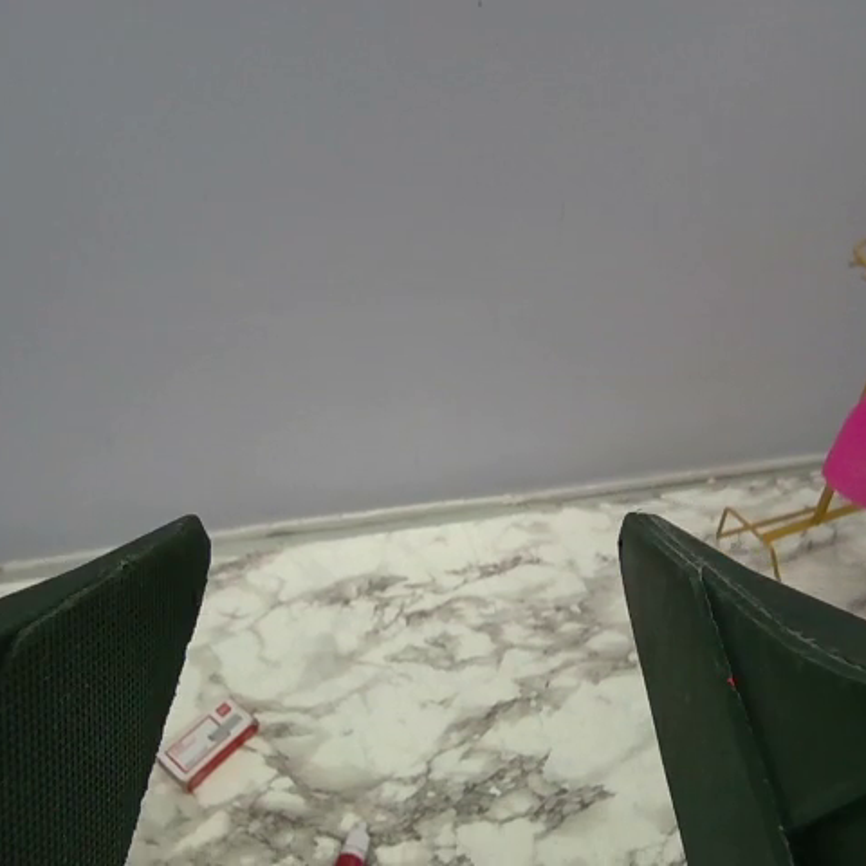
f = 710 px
In the real world, how wide is the red-white box? I need it in millimetres. Roughly is fine. 39
